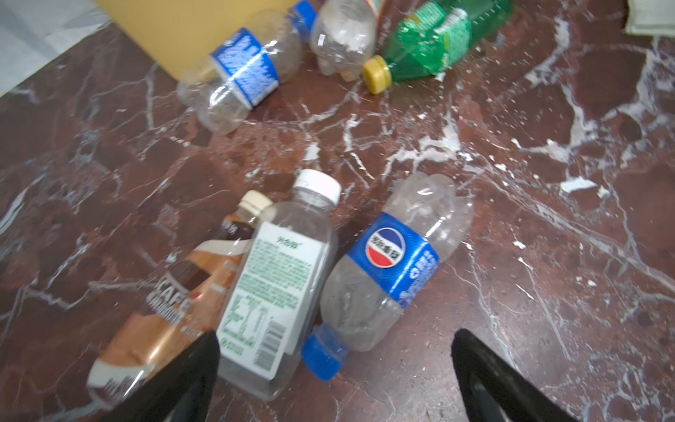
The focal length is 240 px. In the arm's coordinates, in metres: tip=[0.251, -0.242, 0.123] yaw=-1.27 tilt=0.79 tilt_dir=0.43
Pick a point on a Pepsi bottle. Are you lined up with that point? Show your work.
Pepsi bottle: at (418, 230)
Where the gripper would land, going straight down: (346, 326)
Offset right in the picture: about 0.050 m
Offset up in the picture: about 0.056 m
Picture right, in the arm's axes = (cos(yaw), sin(yaw)) = (cos(-1.27), sin(-1.27)) = (0.296, -0.955)
Picture up, in the arm's axes = (-sin(yaw), cos(yaw)) = (0.955, 0.296)
Move = offset right * picture right + offset up * picture up = 0.050 * (0.296, -0.955) + 0.056 * (0.955, 0.296) = (0.068, -0.031) m
Target = tip + move = (0.251, -0.242) + (0.068, -0.031) = (0.319, -0.273) m
Length of the move = sqrt(0.068^2 + (-0.031)^2) = 0.075 m
Lined up (within 0.02 m)? 0.075 >= 0.02, so no
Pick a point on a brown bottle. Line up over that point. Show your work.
Brown bottle: at (181, 311)
Where the gripper would land, going straight down: (346, 326)
Offset right in the picture: about -0.115 m
Offset up in the picture: about 0.010 m
Picture right, in the arm's axes = (cos(yaw), sin(yaw)) = (cos(-1.27), sin(-1.27)) = (0.296, -0.955)
Picture up, in the arm's axes = (-sin(yaw), cos(yaw)) = (0.955, 0.296)
Move = offset right * picture right + offset up * picture up = -0.115 * (0.296, -0.955) + 0.010 * (0.955, 0.296) = (-0.024, 0.113) m
Target = tip + move = (0.251, -0.242) + (-0.024, 0.113) = (0.227, -0.129) m
Length of the move = sqrt((-0.024)^2 + 0.113^2) = 0.116 m
Lined up before the move (within 0.02 m)? 0.116 >= 0.02, so no
